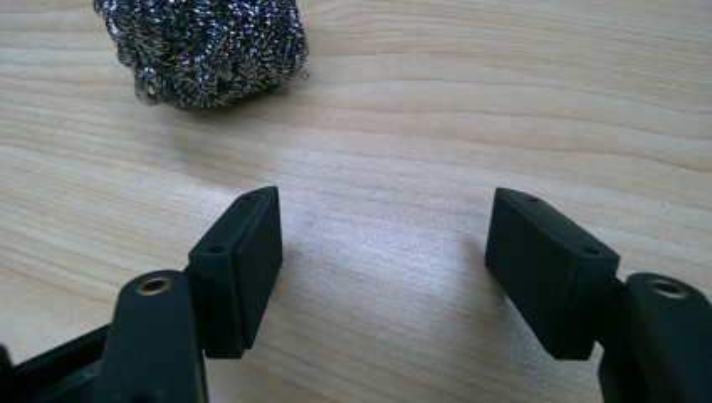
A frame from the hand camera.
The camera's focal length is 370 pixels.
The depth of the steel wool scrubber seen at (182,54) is 10 cm.
